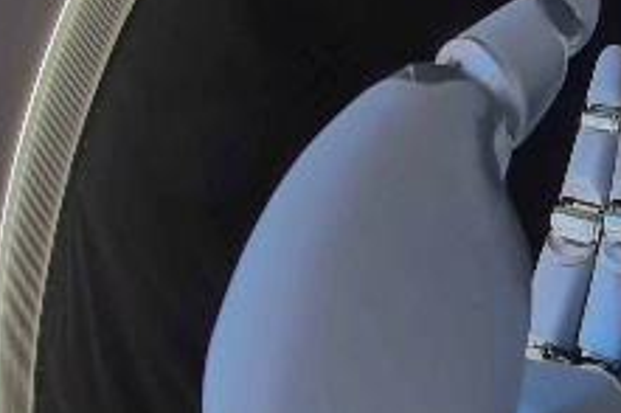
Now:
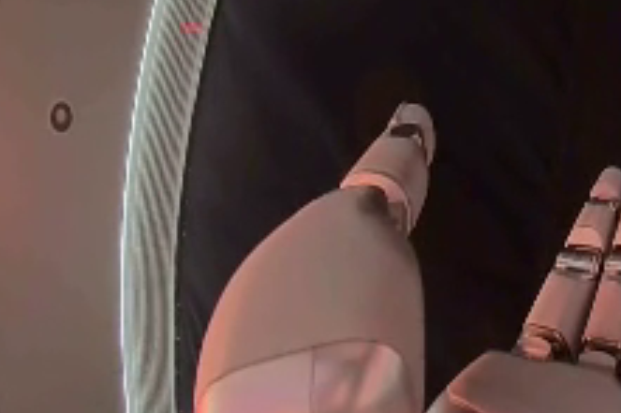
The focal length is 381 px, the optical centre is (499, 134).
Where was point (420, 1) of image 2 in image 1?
out of view
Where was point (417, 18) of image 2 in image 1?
[367, 1]
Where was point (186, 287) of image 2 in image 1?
[75, 198]
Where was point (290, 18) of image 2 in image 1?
out of view
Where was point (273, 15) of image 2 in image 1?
out of view
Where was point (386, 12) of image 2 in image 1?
out of view
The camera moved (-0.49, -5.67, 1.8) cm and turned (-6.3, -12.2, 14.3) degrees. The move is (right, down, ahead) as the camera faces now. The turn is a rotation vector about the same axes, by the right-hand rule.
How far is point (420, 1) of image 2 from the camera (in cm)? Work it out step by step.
In image 1: out of view, so can't triangulate
Depth ≈ 70.4 cm
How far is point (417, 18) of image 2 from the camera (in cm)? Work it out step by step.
In image 1: (367, 1)
Lens distortion: too large to triangulate
Depth ≈ 70.3 cm
